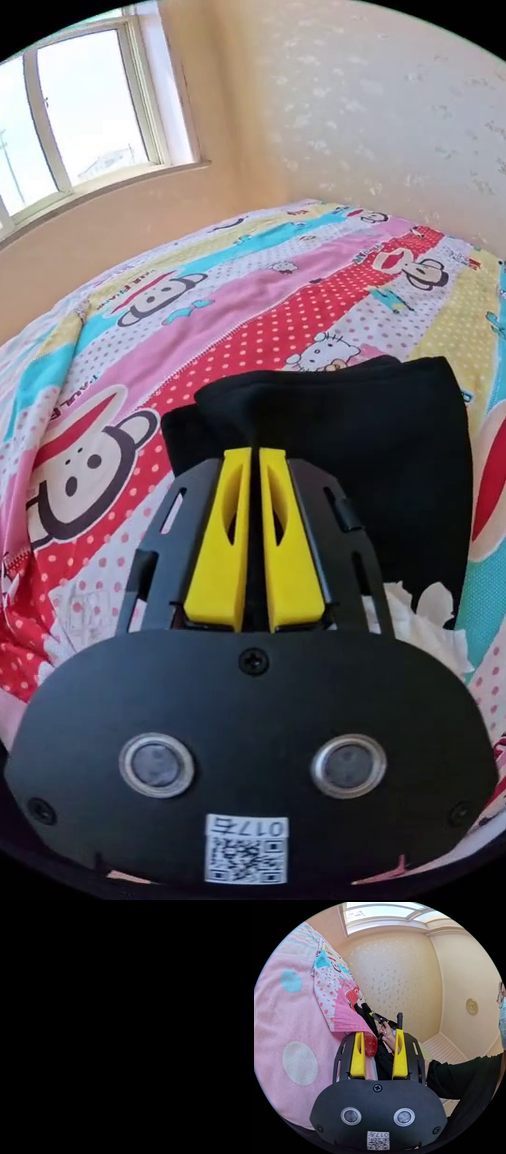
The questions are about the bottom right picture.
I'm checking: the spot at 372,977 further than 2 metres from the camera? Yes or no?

No

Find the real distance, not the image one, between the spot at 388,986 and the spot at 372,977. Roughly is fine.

The spot at 372,977 lies at a distance from the spot at 388,986 of about 0.4 metres.

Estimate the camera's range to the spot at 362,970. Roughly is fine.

The z-distance from the camera to the spot at 362,970 is 1.1 metres.

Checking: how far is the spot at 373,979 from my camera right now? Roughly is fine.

The spot at 373,979 sits 1.3 metres from the camera.

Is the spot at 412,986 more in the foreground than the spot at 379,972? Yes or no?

No

